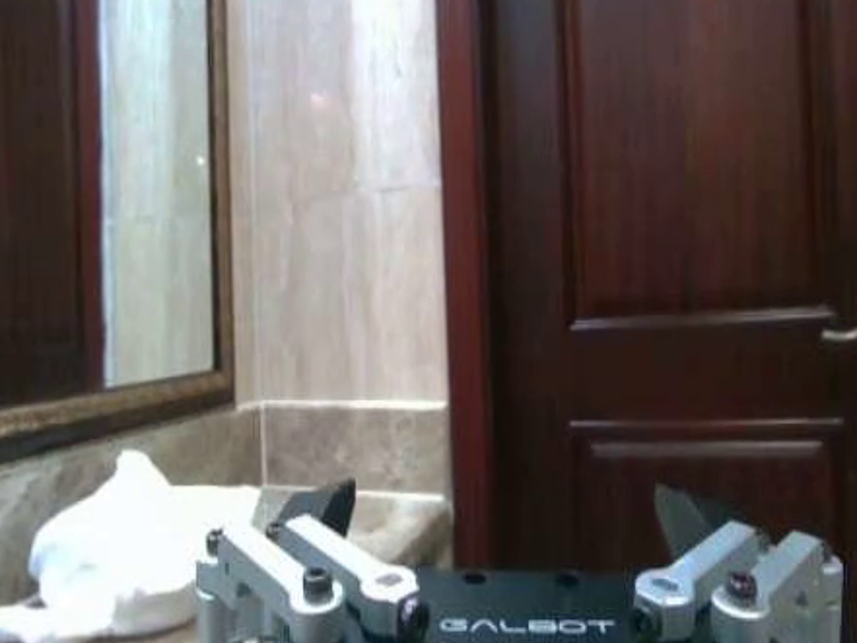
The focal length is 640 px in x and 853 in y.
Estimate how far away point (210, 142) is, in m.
1.070
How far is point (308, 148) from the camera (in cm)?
117.3
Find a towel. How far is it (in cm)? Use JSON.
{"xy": [117, 581], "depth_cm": 64.9}
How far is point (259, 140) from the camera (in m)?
1.199
